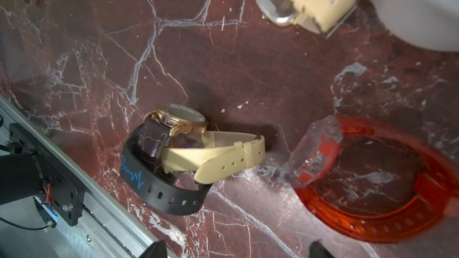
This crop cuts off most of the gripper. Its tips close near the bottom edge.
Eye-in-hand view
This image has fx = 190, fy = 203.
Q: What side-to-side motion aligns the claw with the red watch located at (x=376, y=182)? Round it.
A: Right 3 inches.
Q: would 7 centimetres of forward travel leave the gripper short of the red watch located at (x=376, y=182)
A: No.
